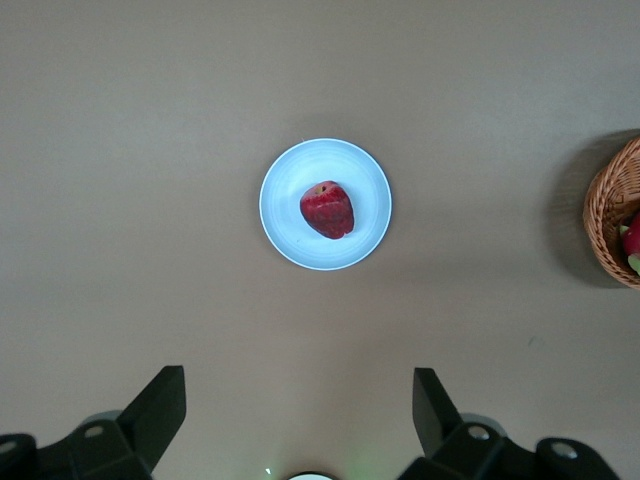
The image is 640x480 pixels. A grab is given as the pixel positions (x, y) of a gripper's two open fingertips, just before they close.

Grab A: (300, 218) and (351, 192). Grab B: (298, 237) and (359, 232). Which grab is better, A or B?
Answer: A

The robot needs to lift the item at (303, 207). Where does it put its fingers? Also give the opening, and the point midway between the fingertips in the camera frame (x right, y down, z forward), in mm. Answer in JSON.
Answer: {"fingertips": [[296, 214], [358, 209]], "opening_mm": 90, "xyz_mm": [7, -47, 562]}

